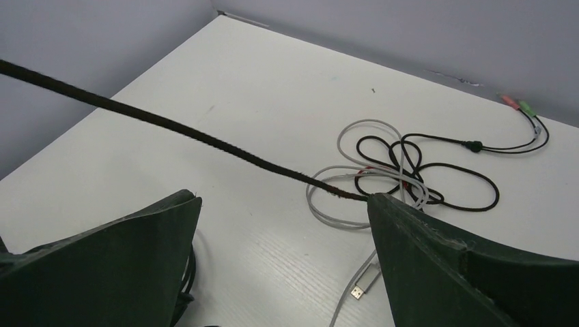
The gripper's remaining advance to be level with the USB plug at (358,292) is 0.03 metres.
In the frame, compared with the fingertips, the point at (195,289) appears lower.
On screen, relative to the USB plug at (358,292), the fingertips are higher.
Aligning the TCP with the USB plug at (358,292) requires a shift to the right.
